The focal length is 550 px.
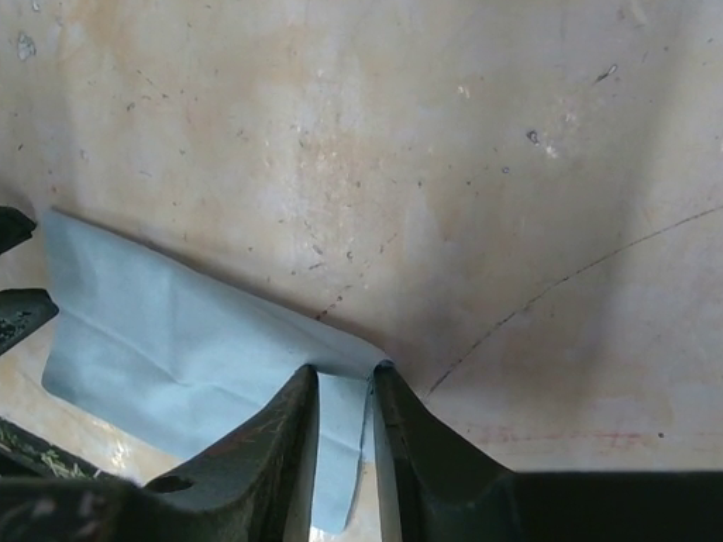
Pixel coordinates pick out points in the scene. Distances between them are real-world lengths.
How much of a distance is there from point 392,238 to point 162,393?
0.108 m

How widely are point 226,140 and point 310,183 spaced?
0.029 m

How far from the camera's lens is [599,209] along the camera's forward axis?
0.379ft

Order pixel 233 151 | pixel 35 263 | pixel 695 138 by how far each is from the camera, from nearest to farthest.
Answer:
pixel 695 138 < pixel 233 151 < pixel 35 263

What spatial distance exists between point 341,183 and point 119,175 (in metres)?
0.081

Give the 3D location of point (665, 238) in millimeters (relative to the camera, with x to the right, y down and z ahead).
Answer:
(61, -6, 111)

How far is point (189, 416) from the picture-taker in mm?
190

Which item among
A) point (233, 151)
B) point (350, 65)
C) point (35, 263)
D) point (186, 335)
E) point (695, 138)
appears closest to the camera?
point (695, 138)

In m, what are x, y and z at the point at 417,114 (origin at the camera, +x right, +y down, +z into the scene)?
(0.013, -0.035, 0.128)

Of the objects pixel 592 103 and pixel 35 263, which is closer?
pixel 592 103

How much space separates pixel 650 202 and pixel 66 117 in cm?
17.2

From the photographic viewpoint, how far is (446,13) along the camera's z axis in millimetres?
120

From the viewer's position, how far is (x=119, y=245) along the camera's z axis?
0.183m

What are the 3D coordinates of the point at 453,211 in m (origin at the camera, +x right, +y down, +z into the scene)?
(0.021, -0.014, 0.130)

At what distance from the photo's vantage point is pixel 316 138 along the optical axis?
0.142 meters

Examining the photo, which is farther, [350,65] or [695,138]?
[350,65]

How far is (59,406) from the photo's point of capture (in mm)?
231

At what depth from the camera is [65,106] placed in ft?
0.589

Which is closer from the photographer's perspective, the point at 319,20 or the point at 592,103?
the point at 592,103

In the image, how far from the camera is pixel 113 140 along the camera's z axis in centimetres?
17.4

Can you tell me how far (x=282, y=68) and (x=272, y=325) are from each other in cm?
6.9

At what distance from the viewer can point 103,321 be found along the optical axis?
19.8cm

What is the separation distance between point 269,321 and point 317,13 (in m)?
0.082
